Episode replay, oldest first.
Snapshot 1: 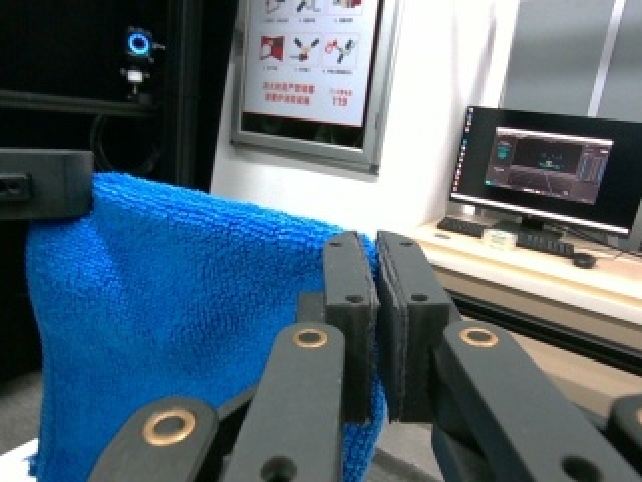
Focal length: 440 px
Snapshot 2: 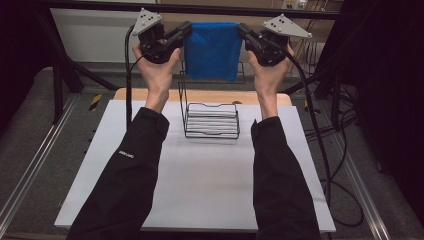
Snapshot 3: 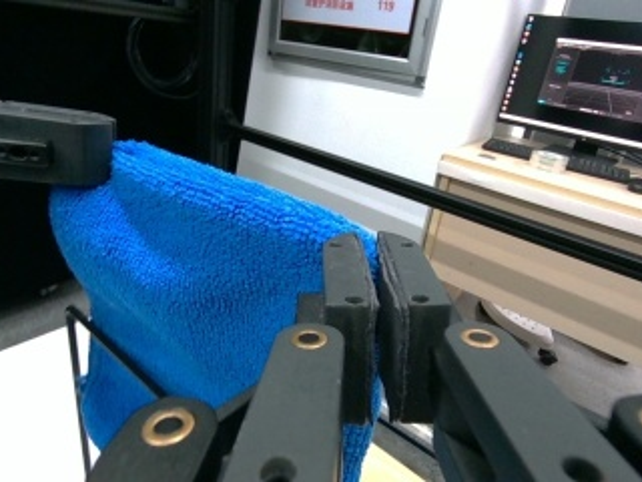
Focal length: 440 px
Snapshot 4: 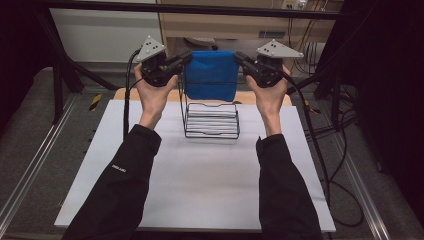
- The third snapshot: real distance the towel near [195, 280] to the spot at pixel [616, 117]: 5 feet
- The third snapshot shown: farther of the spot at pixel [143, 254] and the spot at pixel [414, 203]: the spot at pixel [414, 203]
